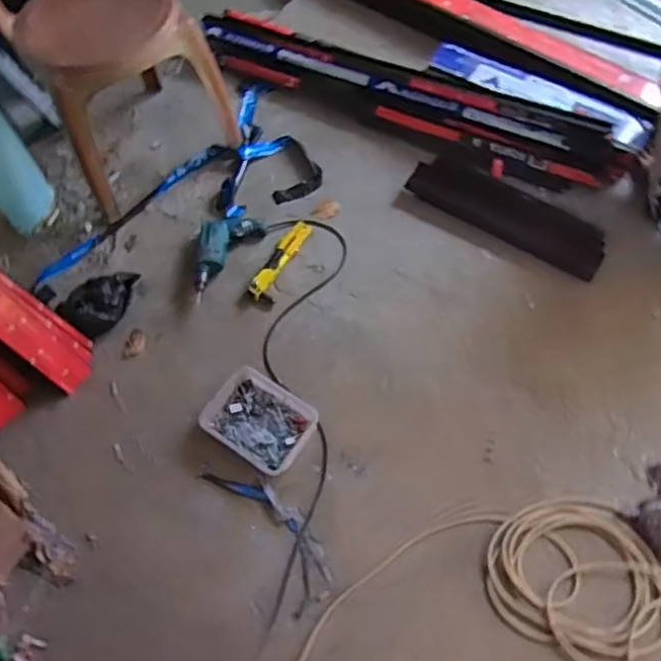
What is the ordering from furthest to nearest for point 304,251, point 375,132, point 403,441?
point 375,132 → point 304,251 → point 403,441

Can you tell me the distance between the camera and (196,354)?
149.5 centimetres

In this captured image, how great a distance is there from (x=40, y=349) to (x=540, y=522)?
1124 mm

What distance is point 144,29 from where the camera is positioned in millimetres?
1402

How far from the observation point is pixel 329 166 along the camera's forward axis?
1.722 meters

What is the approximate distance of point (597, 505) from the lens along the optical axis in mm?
1289

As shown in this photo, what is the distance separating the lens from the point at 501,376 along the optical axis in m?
1.431

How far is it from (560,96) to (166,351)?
1.250 metres

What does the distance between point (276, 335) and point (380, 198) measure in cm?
47.7

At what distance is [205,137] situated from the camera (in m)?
1.879

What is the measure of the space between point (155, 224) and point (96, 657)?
1.017 metres

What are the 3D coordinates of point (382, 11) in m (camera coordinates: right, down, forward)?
(0.162, -0.998, 1.957)

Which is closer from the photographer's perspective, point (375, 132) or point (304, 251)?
point (304, 251)

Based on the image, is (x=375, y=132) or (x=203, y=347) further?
(x=375, y=132)

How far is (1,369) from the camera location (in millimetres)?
1352

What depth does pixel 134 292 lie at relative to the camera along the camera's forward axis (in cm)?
155.6

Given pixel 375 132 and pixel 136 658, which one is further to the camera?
pixel 375 132

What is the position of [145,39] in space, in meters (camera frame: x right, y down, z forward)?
(-0.415, -0.650, 1.396)

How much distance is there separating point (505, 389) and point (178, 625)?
84.7 cm

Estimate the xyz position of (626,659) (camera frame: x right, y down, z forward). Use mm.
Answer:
(545, 606, 1155)

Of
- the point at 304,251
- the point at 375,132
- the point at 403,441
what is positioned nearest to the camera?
the point at 403,441

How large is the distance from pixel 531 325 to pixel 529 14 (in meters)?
1.049

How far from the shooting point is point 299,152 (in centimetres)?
175.0
